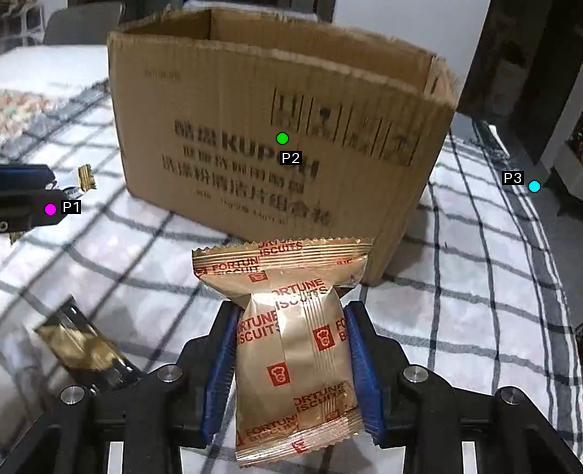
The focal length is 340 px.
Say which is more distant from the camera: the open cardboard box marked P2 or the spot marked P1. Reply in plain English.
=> Between the open cardboard box marked P2 and the spot marked P1, the greater distance from the camera belongs to the open cardboard box marked P2.
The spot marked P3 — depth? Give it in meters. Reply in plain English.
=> The distance between the lens and the spot marked P3 is 1.924 m.
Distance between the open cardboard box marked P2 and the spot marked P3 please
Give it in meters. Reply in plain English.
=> Straight-line distance, the open cardboard box marked P2 to the spot marked P3: 2.472 m.
